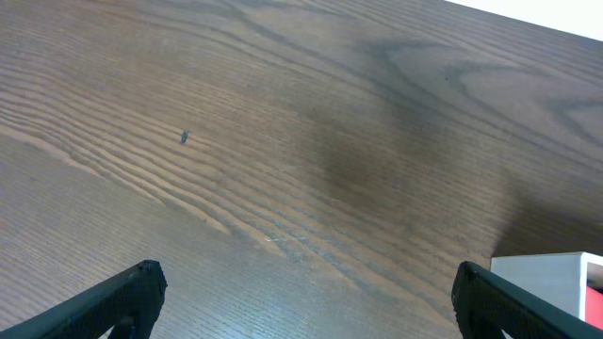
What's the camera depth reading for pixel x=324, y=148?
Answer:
~32.0 cm
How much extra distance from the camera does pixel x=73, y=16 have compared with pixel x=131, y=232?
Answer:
~8.9 cm
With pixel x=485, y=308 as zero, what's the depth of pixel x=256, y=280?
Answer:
~20.4 cm
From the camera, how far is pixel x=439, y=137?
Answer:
~31.8 cm
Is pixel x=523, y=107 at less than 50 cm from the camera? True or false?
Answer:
true
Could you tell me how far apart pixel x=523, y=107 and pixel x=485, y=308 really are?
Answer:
~32.4 cm
